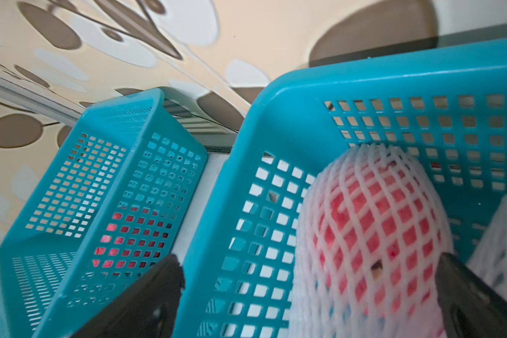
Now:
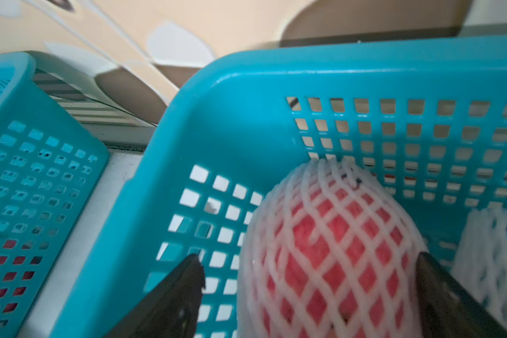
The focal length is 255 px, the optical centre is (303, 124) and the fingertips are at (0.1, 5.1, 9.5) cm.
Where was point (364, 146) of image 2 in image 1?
[389, 137]
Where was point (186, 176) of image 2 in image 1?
[259, 159]
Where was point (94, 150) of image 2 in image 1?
[199, 152]
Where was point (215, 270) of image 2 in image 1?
[280, 226]
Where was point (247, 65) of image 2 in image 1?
[295, 81]
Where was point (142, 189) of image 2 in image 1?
[231, 170]
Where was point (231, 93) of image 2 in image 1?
[286, 101]
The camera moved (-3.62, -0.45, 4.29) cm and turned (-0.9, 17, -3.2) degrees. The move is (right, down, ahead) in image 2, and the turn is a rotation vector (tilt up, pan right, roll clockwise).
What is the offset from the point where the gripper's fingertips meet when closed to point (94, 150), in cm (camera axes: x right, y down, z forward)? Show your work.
Same point in image 1: (199, 152)
Lens distortion: small
With the camera's turn undone = (199, 152) rotated by (0.9, -17, 3.2) degrees = (94, 144)
Shift in y = 144 − 150 = -6 px, too small to triangulate
Depth ≈ 24.8 cm
Right of the camera = (x − centre x) × depth / focal length = (94 − 303) × 24.8 / 255 = -20.3 cm
Down from the camera = (y − centre y) × depth / focal length = (150 − 124) × 24.8 / 255 = 2.5 cm
From the fingertips = (right, down, depth) − fingertips = (-20.3, 2.5, 24.8) − (0.1, 5.1, 9.5) = (-20.4, -2.6, 15.3) cm
Between the fingers? no
